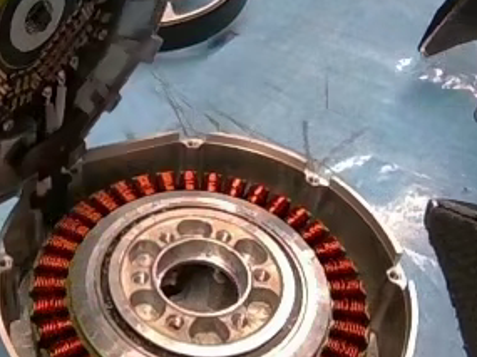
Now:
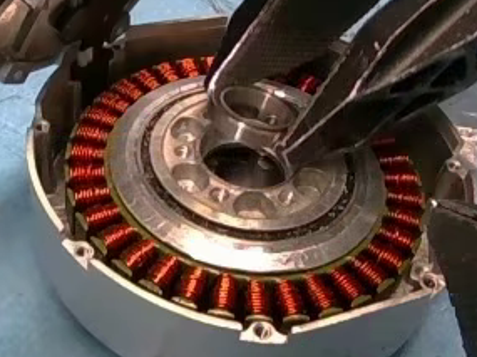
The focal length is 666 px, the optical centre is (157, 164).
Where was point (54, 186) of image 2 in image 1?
[20, 315]
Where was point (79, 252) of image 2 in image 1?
out of view
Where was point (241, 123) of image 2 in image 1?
[196, 241]
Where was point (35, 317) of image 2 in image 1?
out of view
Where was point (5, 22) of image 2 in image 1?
out of view
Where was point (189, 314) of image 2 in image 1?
out of view
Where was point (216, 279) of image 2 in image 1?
out of view
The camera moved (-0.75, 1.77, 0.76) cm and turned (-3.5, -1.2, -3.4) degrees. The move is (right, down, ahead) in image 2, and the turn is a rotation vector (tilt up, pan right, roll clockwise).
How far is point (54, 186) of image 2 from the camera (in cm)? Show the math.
Match in image 1: (20, 315)
Lens distortion: small
Corrected for the turn = (20, 315) rotated by (3.5, 1.2, 3.4) degrees = (29, 264)
Parallax in y = 264 - 186 = 78 px
Pixels from centre = 264 - 164 = 100 px
Depth = (focal length · move down - pixels from centre · move ahead) / parallax = (666 · 1.77 - 100 · 0.76) / 78 = (1178.82 - 76) / 78 = 1102.82 / 78 = 14.1 cm
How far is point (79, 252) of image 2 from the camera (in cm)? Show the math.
Match in image 1: out of view, so can't triangulate
Depth by eye ≈ 11.6 cm
